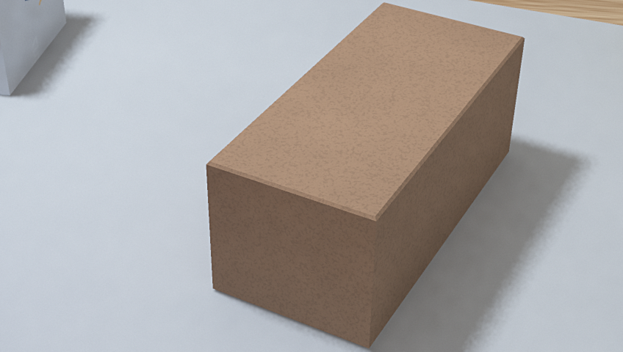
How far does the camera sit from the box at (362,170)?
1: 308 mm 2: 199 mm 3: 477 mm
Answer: 1
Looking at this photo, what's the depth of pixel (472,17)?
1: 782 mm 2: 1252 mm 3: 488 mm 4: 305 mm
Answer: 3
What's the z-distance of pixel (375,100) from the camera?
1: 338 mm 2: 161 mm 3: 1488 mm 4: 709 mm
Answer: 1
